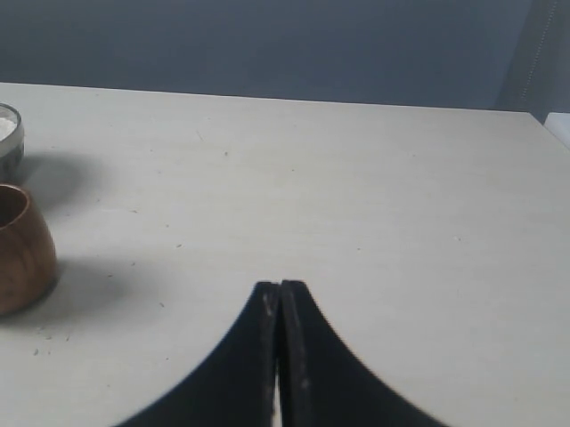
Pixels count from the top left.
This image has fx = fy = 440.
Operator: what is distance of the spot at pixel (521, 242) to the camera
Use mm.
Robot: 420 millimeters or so.
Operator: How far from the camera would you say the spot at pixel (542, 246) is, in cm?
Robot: I'd say 41.7 centimeters.
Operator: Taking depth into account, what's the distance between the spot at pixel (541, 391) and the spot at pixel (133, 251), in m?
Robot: Straight line: 0.326 meters.
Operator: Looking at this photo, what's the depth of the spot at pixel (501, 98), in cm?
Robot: The depth is 96.7 centimeters.
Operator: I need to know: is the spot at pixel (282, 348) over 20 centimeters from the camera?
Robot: No.
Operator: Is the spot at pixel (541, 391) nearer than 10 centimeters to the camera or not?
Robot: No.
